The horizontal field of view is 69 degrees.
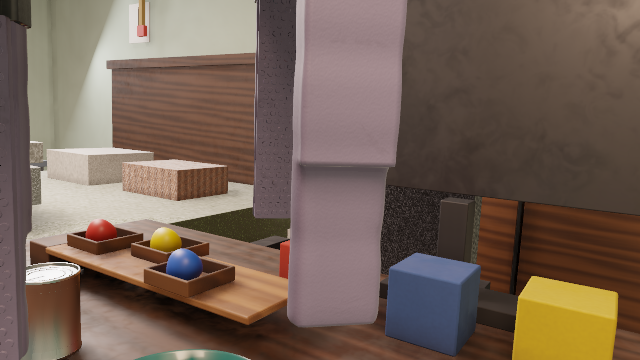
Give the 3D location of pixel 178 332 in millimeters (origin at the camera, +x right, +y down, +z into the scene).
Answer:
(-174, 187, 576)

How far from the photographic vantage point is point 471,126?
2.365 ft

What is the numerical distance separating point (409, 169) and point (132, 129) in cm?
287.4

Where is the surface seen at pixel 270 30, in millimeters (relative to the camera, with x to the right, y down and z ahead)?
(-26, -79, 248)

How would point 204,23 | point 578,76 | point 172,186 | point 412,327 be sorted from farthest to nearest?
point 204,23 > point 172,186 > point 578,76 > point 412,327

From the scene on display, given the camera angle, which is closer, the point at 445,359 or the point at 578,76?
the point at 445,359

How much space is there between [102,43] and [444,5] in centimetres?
393.2

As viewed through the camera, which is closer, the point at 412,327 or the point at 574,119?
the point at 412,327

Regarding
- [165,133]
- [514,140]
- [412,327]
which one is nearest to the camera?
[412,327]

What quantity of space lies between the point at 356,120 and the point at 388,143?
0.034ft

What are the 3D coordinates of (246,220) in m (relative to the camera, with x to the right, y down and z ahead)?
(-0.316, 0.174, 2.013)

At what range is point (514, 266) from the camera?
5.115 ft

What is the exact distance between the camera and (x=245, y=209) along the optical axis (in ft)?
6.562

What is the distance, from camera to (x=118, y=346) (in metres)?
0.535

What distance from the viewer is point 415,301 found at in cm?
56.3

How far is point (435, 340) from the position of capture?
55.3cm

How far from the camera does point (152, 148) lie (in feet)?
10.314

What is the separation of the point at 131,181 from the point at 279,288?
1872 millimetres

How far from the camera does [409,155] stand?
780 mm

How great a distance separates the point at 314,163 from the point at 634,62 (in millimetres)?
652

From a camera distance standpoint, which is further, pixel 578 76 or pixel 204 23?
pixel 204 23

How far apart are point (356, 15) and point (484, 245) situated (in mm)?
1644

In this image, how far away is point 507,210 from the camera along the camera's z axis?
5.185 ft
